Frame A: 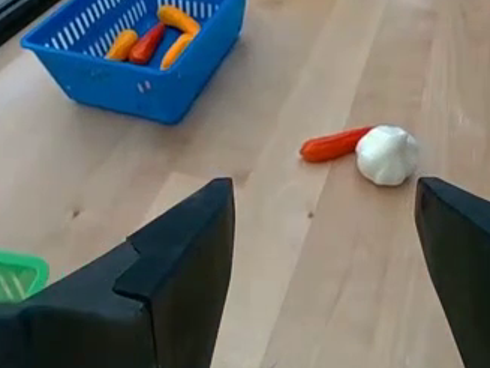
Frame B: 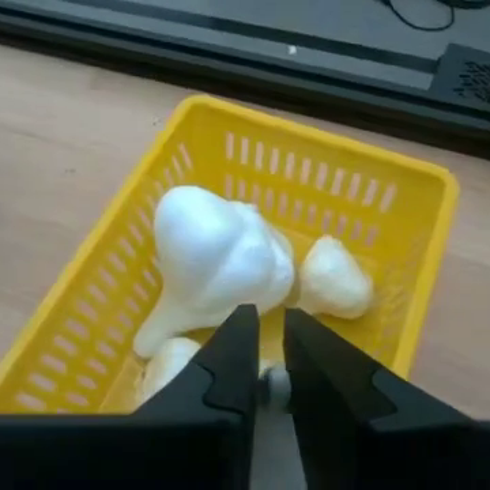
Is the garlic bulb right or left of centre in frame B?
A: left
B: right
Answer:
B
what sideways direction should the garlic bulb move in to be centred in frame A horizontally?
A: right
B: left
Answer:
B
